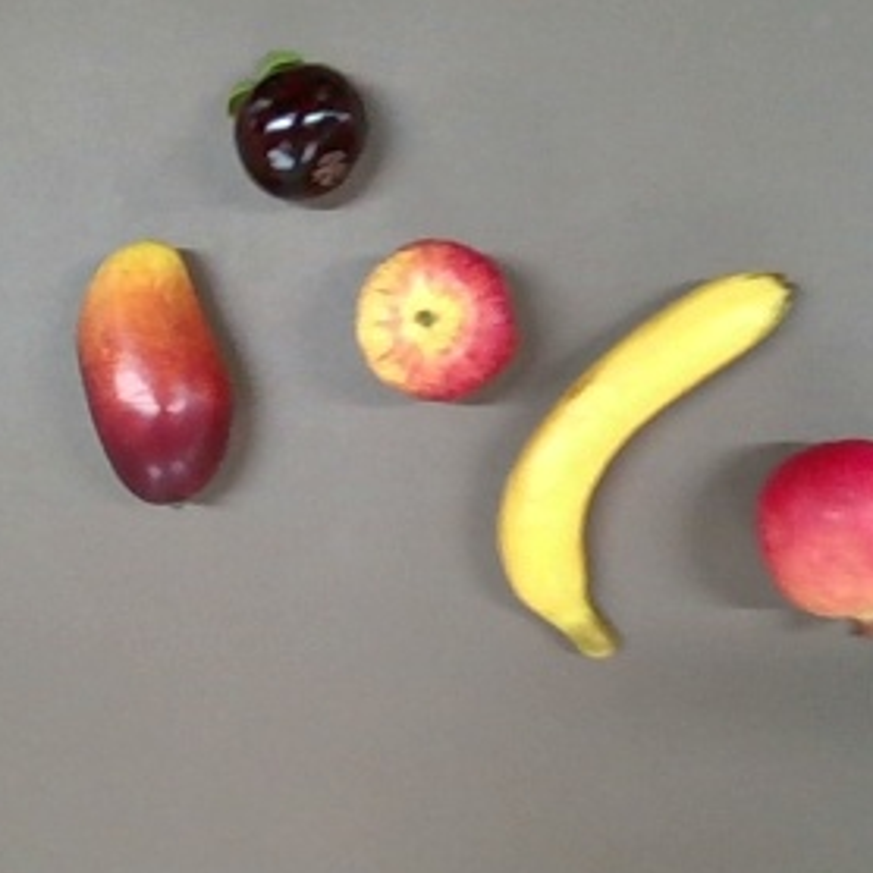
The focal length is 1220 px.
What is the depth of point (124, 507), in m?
0.620
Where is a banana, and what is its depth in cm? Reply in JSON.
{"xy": [723, 318], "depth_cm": 52.9}
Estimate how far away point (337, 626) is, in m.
0.613
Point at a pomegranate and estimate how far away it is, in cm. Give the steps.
Pixel: (849, 516)
Opposite edges: (852, 441), (852, 623)
Span in pixels = 623 − 441 = 182 px
Real span ≈ 7.7 cm
Distance = focal length × real span ÷ span in pixels = 1220 × 7.7 ÷ 182 = 51.6 cm
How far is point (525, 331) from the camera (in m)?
0.579
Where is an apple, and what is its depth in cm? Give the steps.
Pixel: (438, 321)
Opposite edges: (436, 240), (436, 400)
Span in pixels = 400 − 240 = 160 px
Real span ≈ 6.8 cm
Distance = focal length × real span ÷ span in pixels = 1220 × 6.8 ÷ 160 = 51.9 cm
